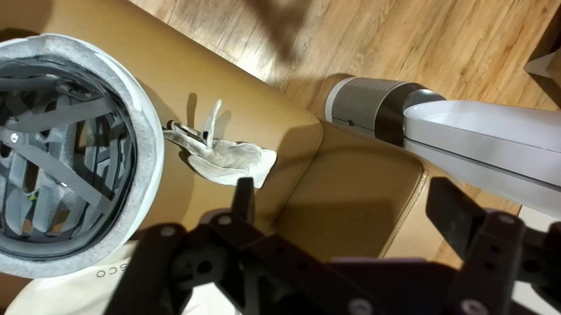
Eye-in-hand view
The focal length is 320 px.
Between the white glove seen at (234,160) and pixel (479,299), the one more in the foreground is pixel (479,299).
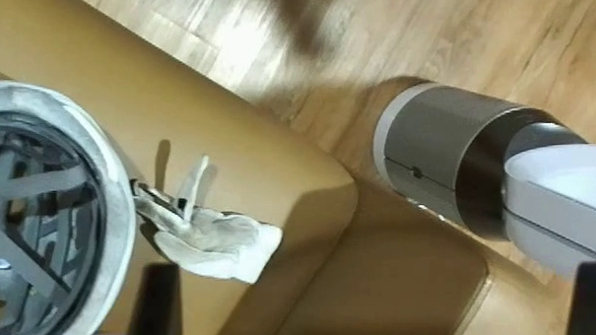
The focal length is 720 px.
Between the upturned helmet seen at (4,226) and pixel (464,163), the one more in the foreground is the upturned helmet seen at (4,226).
